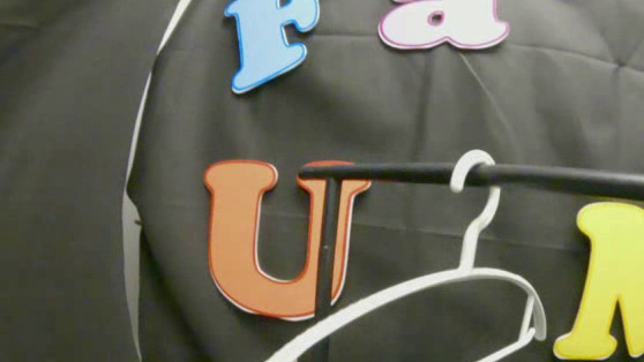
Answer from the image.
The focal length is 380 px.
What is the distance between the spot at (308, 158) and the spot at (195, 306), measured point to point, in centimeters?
35.5 centimeters.

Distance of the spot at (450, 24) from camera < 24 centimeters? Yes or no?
No.

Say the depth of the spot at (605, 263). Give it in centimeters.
39.1 centimeters.

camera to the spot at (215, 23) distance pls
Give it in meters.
0.717 meters.

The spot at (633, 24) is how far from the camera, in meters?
0.443 meters.

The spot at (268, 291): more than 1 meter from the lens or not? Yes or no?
No.

